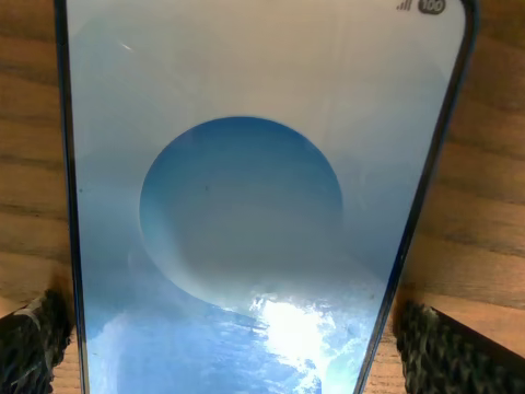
Prompt: How far left or right of the fingertips is the phone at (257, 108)? Measure in centimeters. Just the number. Positive means right.
Response: 0.5

Prompt: Tell me the up/down offset of the phone relative to the end effector's line of sight in the wrist image. Measure in centimeters. Just the number. Use signs: + is up.
Response: 5.7

Prompt: What's the distance to the phone from the camera position? Measure in centimeters. Just the number.
Response: 6.9

